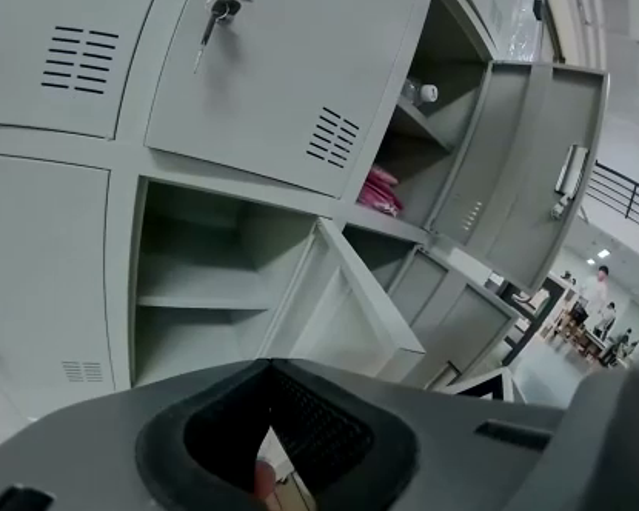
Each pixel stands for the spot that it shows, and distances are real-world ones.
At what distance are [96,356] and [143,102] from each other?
0.370 metres

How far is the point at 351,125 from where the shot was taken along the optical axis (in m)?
0.283

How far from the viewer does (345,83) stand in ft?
0.806

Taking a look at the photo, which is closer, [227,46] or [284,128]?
[227,46]

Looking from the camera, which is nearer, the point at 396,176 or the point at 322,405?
the point at 322,405

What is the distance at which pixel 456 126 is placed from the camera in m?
0.510

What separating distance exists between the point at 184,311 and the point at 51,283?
1.372 feet

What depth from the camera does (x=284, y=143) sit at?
0.797ft

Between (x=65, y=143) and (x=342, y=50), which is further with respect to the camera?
(x=342, y=50)

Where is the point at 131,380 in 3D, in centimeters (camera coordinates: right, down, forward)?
(-33.6, 24.5, 31.5)

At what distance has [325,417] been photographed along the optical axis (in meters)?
0.073

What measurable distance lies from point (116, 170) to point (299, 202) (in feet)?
0.725

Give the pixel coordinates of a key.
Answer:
(216,14)

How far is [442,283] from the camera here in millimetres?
477

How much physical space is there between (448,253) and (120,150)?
0.630 meters

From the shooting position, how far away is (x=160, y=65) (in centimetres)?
14.0

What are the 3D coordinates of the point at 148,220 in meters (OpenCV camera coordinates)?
(-0.436, -0.088, 0.490)

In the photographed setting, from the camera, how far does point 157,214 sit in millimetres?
527
